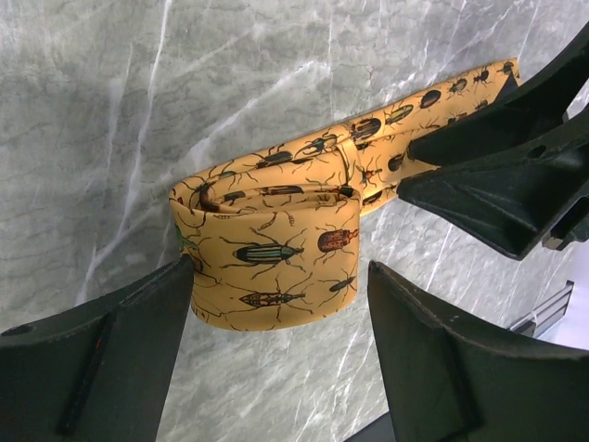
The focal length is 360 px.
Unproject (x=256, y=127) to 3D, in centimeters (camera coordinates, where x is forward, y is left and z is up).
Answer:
(18.7, 1.9, 4.8)

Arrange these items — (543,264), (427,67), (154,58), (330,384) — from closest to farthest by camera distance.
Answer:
(154,58) < (427,67) < (330,384) < (543,264)

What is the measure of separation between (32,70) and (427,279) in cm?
32.2

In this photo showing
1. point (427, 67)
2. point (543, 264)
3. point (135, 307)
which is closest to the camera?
point (135, 307)

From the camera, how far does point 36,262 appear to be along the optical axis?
14.3 centimetres

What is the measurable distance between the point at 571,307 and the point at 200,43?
831mm

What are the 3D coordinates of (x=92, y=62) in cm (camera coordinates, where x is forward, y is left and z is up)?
(13.7, 7.7, 6.0)

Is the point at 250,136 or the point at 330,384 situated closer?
the point at 250,136

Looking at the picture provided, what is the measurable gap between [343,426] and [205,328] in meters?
0.196

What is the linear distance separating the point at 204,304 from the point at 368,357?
0.207 m

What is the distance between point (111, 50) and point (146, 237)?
0.079m

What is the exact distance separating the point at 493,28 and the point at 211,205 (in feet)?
0.926

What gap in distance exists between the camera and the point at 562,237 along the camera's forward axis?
0.194 meters

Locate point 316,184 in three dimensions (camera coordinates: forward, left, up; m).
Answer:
(0.200, -0.012, 0.020)

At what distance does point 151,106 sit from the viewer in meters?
0.154

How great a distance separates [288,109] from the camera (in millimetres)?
195

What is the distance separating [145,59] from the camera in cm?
14.7

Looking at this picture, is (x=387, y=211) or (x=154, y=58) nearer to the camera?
(x=154, y=58)

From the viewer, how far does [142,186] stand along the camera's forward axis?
160 millimetres

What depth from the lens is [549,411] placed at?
0.048 metres

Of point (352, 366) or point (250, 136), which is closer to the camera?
point (250, 136)

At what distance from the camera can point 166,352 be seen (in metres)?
0.120

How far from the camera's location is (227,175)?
17.6 centimetres
